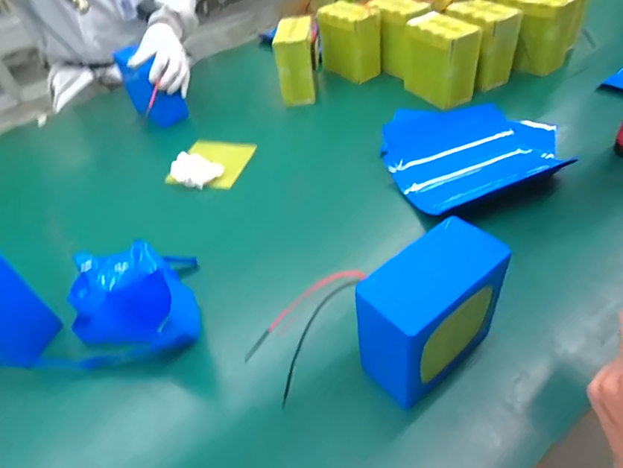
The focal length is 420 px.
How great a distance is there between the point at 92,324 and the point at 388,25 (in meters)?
0.82

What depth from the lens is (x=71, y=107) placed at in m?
1.10

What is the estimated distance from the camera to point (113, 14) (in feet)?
3.63

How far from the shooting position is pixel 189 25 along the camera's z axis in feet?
3.34

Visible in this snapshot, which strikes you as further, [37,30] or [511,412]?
[37,30]

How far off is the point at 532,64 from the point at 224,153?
679mm

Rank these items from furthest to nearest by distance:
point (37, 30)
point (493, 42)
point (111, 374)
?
point (37, 30)
point (493, 42)
point (111, 374)

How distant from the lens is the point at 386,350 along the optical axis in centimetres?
43.2

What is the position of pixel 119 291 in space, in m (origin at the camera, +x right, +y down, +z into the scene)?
(-0.214, 0.064, 0.470)

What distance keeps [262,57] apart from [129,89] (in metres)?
0.41

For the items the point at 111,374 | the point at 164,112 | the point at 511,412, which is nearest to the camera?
the point at 511,412

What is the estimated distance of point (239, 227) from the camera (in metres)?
0.80

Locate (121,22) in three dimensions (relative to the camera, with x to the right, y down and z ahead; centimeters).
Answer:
(-50.7, -56.5, 112.5)

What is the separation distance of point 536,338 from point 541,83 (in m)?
0.65

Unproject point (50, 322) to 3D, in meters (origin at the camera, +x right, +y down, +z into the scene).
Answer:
(-0.340, 0.115, 0.548)

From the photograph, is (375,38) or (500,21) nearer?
(500,21)

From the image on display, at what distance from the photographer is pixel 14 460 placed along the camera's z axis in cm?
46.9

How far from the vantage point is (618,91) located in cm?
83.0

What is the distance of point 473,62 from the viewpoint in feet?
2.76

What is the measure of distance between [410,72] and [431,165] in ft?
1.13

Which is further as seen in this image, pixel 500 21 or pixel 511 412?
pixel 500 21

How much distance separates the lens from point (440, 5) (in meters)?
0.93

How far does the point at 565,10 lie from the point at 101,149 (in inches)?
44.63
